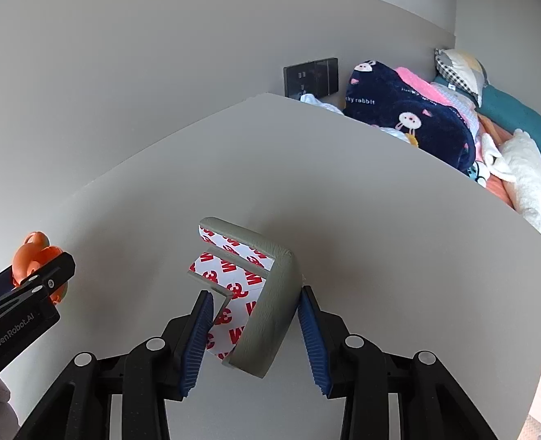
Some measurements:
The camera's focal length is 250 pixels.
Which is more close to camera, the grey corner guard near (267,313) or the white table near (378,244)? The grey corner guard
Which is more close to camera, the spot at (237,315) or the spot at (465,285)? The spot at (237,315)
Which is more close to camera, the spot at (423,317) or the spot at (371,133)? The spot at (423,317)
Which is more close to camera, the spot at (291,86) or the spot at (403,236)? The spot at (403,236)
Give the depth of the spot at (368,177) relative to the camera. (Unit: millimetres) 228 mm
Not the pixel distance, the real one: how far is the grey corner guard near (267,313) from the spot at (291,86), in millimetres? 439 mm
Estimate the distance that separates the white table near (378,244) and the spot at (368,177). (Unit: millimetres) 80 mm
